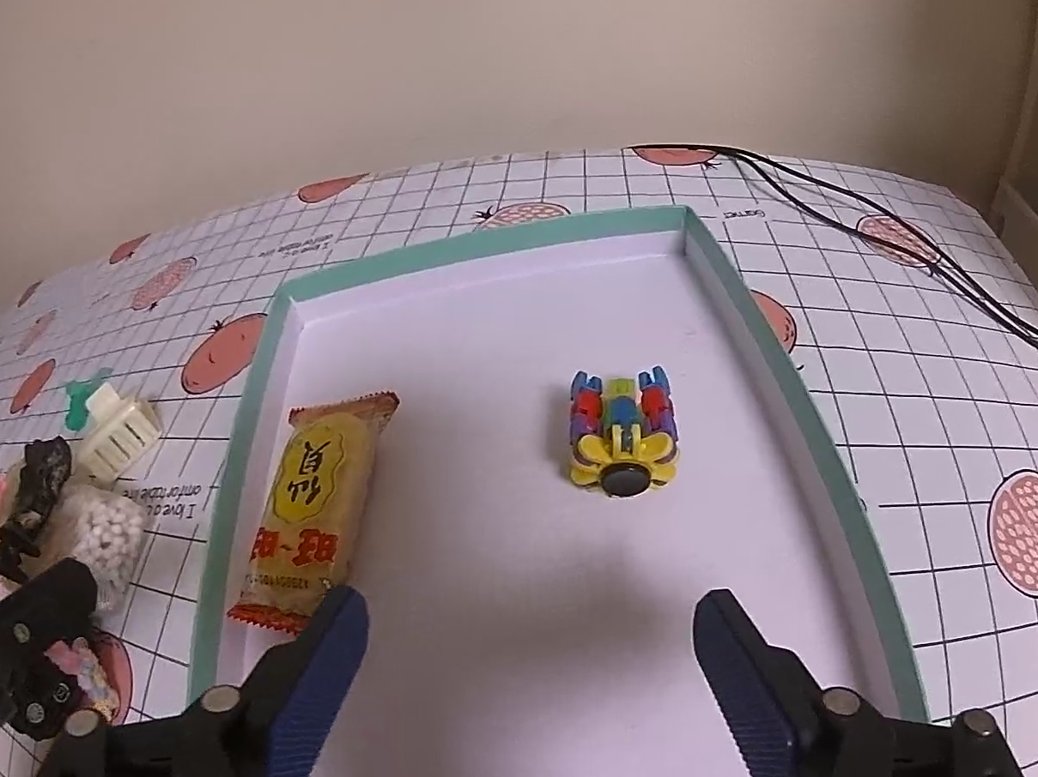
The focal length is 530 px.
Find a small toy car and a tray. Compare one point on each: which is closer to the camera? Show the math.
Small toy car: at (623, 440), depth: about 16.4 cm
Tray: at (532, 766), depth: about 14.4 cm
Depths: 14.4 < 16.4
Closer: tray
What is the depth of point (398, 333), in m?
0.264
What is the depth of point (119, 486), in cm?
24.0
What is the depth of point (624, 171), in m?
0.340
